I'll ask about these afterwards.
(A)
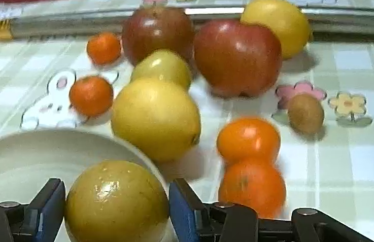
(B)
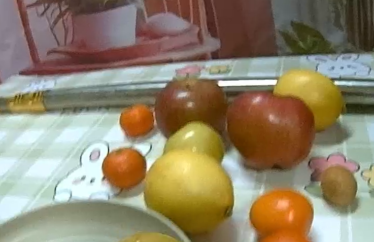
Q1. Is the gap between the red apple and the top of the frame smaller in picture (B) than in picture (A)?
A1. no

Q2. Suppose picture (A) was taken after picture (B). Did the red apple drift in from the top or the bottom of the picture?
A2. the bottom

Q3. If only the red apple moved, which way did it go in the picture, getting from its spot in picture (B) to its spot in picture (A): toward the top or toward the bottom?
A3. toward the top

